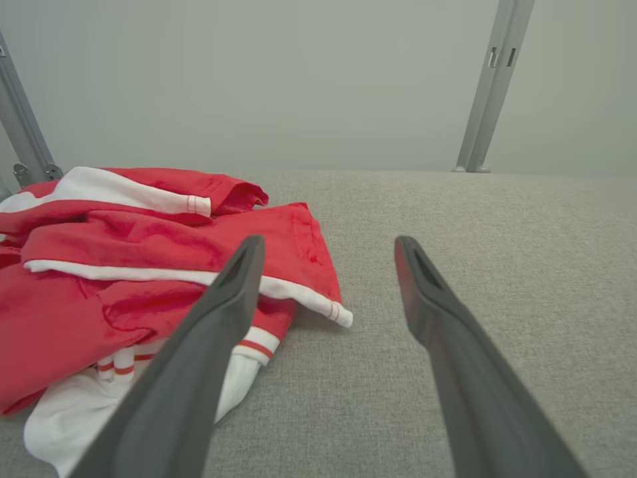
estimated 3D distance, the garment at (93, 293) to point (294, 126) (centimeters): 61.1
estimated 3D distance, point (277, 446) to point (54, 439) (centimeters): 10.9
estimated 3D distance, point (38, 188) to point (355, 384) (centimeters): 33.5
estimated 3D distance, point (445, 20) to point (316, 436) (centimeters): 72.6
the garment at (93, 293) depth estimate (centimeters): 18.4
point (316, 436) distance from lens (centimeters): 18.0
